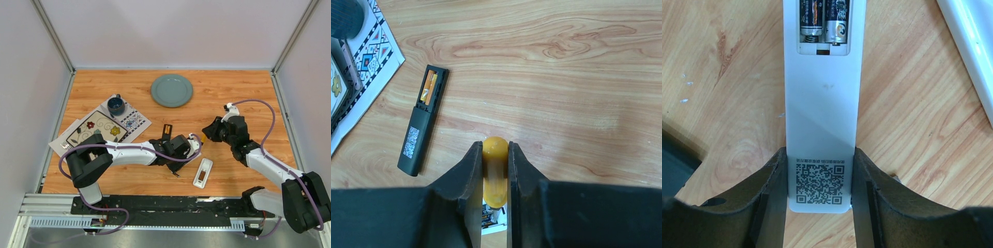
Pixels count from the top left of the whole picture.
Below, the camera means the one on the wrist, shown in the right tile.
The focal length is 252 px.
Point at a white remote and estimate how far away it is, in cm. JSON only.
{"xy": [822, 115], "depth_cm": 11.8}
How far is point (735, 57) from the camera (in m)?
0.131
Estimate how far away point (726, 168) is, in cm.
15.4
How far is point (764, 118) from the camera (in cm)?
14.4
